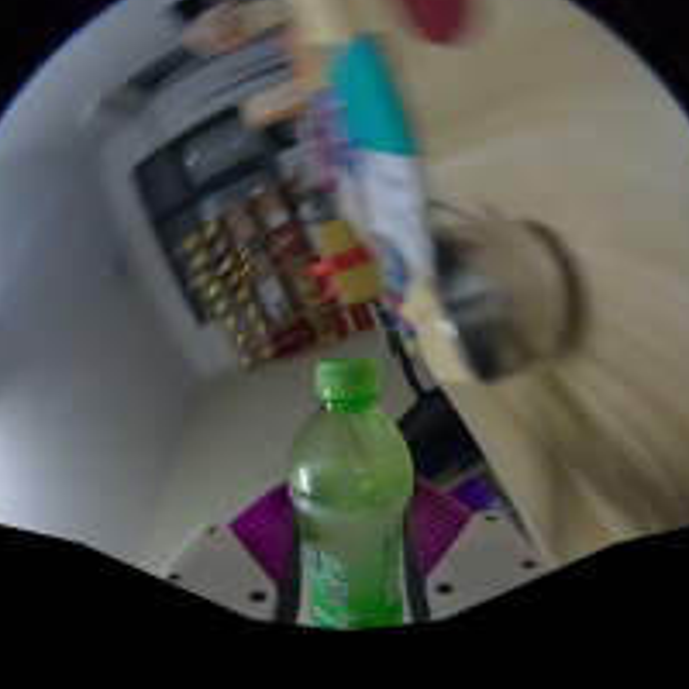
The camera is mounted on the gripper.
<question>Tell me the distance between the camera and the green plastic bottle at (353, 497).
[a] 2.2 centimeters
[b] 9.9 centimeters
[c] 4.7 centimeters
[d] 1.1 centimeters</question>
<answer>b</answer>
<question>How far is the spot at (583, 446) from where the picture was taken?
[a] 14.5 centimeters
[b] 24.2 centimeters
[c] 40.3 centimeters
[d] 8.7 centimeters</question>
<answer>a</answer>
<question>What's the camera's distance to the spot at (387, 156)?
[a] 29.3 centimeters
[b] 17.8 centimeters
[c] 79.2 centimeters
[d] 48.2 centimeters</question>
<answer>a</answer>
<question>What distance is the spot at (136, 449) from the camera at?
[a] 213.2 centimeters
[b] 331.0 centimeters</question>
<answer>a</answer>
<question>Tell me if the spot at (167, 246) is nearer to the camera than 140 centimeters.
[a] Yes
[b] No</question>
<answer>b</answer>
